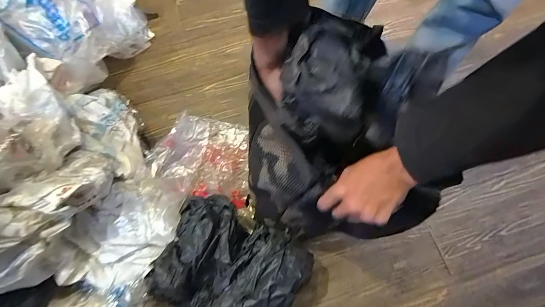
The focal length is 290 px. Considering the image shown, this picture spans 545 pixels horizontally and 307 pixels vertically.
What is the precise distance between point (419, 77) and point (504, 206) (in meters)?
0.60

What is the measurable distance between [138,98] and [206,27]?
1.113 feet

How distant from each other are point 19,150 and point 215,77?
1.777 feet

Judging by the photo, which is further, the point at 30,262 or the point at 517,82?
the point at 30,262

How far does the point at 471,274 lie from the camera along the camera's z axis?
0.75 metres

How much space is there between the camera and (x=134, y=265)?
653mm

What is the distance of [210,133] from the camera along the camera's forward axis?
845mm

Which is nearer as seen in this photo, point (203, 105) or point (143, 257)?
point (143, 257)

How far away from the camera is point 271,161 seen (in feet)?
1.63

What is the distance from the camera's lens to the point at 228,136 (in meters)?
0.85

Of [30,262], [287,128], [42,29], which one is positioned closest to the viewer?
[287,128]

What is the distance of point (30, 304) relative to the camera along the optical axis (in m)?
0.58

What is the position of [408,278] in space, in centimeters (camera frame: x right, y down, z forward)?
(33.6, 30.9, 73.5)

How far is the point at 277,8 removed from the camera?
35.4cm

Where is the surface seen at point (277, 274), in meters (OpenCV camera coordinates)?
(0.009, 0.228, 0.545)

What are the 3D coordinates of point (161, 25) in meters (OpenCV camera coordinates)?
(-0.382, -0.438, 0.970)

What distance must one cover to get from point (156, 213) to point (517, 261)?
89.8 cm

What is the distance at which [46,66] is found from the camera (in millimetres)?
698

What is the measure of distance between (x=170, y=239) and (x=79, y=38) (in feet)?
1.96

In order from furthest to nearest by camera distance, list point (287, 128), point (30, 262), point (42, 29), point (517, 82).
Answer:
point (42, 29), point (30, 262), point (287, 128), point (517, 82)

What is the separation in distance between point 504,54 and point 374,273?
612 mm

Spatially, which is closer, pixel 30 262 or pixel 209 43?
pixel 30 262

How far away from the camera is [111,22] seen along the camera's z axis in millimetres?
839
